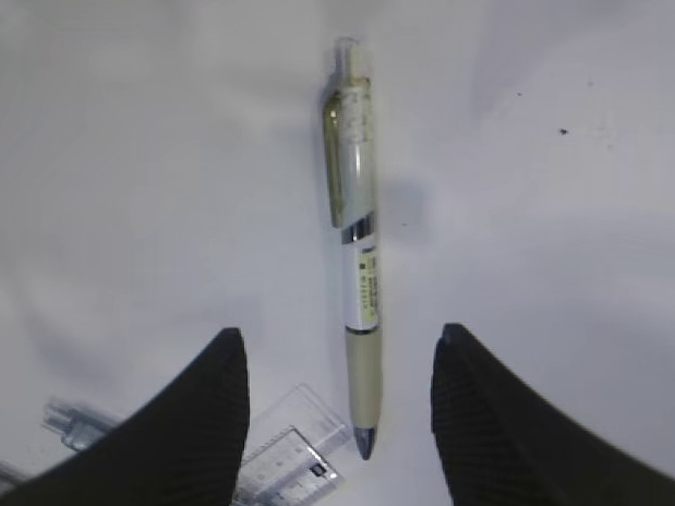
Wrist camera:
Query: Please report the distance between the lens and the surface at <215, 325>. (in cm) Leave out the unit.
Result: 20.3
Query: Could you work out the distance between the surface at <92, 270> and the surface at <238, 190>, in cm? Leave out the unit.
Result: 6.5
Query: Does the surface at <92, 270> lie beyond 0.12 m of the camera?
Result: Yes.
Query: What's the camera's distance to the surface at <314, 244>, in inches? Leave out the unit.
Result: 7.4
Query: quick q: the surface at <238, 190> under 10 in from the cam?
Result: Yes.
